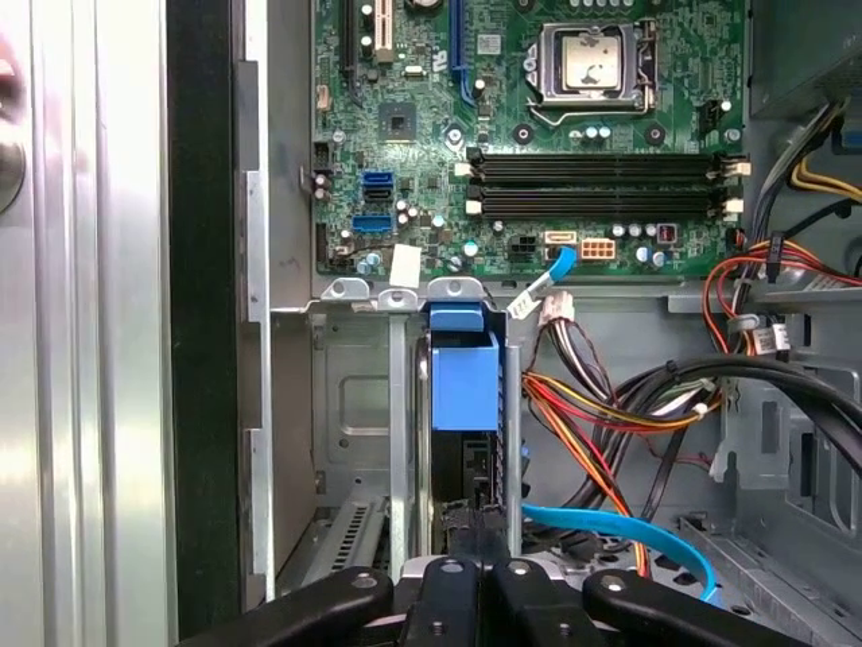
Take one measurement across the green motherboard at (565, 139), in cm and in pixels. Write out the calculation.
Actual span: about 24.2 cm
Edges: (314, 139), (740, 139)
Apparent span = 740 - 314 = 426 px
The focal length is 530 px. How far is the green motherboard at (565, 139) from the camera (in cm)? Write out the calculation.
Depth = focal length * actual span / apparent span = 530 * 24.2 / 426 = 30.1 cm
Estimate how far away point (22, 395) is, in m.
0.330
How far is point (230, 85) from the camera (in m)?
0.151
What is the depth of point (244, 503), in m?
0.156
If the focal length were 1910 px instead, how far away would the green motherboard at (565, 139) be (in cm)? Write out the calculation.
Depth = focal length * actual span / apparent span = 1910 * 24.2 / 426 = 108.5 cm
